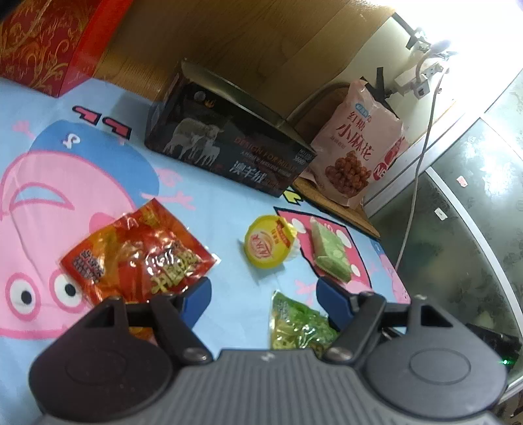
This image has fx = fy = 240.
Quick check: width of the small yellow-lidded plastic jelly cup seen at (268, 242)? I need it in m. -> 0.05 m wide.
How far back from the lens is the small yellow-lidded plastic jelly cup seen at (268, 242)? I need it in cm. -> It's about 21 cm away.
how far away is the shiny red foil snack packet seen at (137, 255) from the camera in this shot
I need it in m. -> It's 0.13 m away.
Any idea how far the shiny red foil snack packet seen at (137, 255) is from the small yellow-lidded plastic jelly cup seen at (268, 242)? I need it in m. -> The distance is about 0.11 m.
